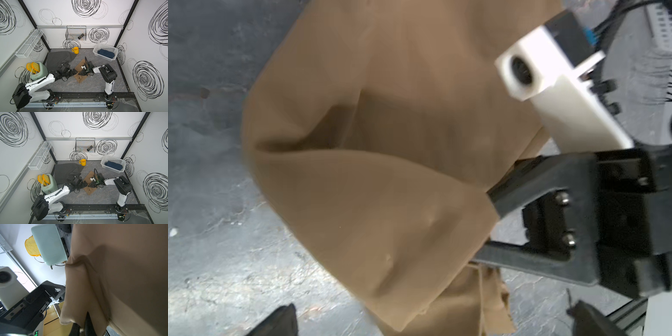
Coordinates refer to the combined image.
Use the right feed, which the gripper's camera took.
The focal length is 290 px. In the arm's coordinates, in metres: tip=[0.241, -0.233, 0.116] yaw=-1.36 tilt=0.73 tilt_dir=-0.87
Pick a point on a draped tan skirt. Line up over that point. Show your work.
Draped tan skirt: at (401, 112)
Where the gripper would land: (323, 214)
Offset right in the image ≈ 0.049 m
Offset up in the image ≈ 0.057 m
Image right, in the arm's axes = (cos(yaw), sin(yaw)) = (cos(-1.36), sin(-1.36)) = (0.209, -0.978)
Image up, in the arm's axes = (-sin(yaw), cos(yaw)) = (0.978, 0.209)
Move = offset right · image right + offset up · image up = 0.049 · (0.209, -0.978) + 0.057 · (0.978, 0.209) = (0.066, -0.036) m
Goal = tip + move = (0.241, -0.233) + (0.066, -0.036) = (0.307, -0.269) m
Distance to move = √(0.066² + (-0.036)²) = 0.075 m
Lined up already (within 0.02 m)? 0.075 ≥ 0.02, so no
